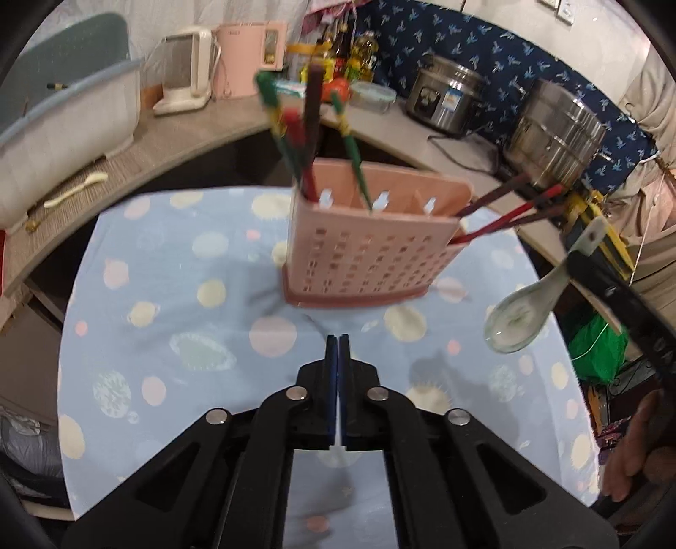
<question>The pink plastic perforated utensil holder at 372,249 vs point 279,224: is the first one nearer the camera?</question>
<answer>yep</answer>
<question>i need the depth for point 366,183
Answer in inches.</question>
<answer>approximately 9.1 in</answer>
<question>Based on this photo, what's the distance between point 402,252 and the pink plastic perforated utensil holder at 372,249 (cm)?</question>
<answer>approximately 3.1 cm</answer>
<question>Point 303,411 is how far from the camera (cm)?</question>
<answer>approximately 6.9 cm</answer>
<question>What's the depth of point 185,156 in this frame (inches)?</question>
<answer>approximately 13.7 in</answer>
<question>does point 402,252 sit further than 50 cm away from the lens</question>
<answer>nope</answer>
